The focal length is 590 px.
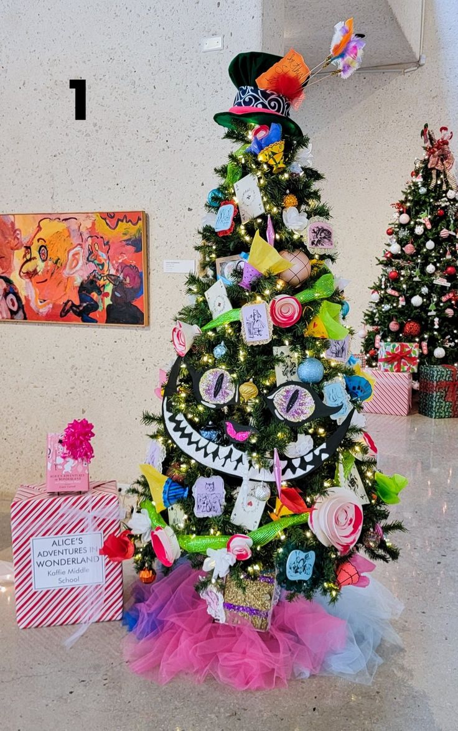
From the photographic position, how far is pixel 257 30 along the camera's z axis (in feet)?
9.41

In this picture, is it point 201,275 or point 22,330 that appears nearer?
point 201,275

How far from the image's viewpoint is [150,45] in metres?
3.09

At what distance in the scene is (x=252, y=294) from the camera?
2014mm

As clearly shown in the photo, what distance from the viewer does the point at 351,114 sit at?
8.27m

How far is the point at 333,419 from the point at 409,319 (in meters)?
4.56

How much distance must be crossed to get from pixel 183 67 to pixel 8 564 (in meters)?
2.61

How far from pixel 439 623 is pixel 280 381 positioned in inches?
48.0

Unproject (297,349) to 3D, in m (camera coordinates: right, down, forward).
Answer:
(0.23, -0.05, 1.98)

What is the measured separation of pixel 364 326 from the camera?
7133mm

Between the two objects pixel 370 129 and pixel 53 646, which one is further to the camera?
pixel 370 129

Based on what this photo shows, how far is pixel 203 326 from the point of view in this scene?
216 centimetres

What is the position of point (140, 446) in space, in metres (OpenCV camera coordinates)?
(-0.51, 0.47, 3.41)

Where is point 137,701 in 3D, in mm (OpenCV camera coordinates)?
(-287, 1058, 1847)

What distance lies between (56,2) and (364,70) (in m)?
5.97

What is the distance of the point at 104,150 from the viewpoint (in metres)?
3.24

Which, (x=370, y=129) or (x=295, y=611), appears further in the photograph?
(x=370, y=129)

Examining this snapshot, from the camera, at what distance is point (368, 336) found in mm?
6531

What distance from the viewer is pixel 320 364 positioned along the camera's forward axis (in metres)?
1.98

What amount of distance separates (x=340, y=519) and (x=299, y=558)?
0.66 feet

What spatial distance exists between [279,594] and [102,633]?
0.70 metres

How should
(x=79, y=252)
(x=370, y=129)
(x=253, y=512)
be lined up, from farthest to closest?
(x=370, y=129)
(x=79, y=252)
(x=253, y=512)

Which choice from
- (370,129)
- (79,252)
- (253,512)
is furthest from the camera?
(370,129)
